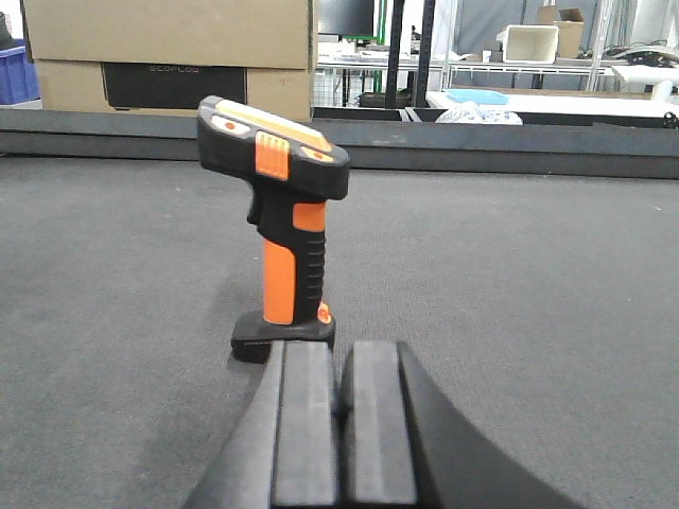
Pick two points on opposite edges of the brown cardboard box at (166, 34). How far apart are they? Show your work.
Actual size ≈ 47.0 cm
Opposite edges: (30, 34), (313, 34)
Size in pixels = 313 - 30 = 283 px
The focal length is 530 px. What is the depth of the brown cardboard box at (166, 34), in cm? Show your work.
Distance = focal length · actual size / size in pixels = 530 · 47.0 / 283 = 88.0 cm
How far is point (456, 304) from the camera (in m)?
0.483
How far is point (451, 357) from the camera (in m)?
0.405
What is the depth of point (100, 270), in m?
0.525
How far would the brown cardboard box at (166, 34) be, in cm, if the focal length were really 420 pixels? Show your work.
Distance = focal length · actual size / size in pixels = 420 · 47.0 / 283 = 69.8 cm
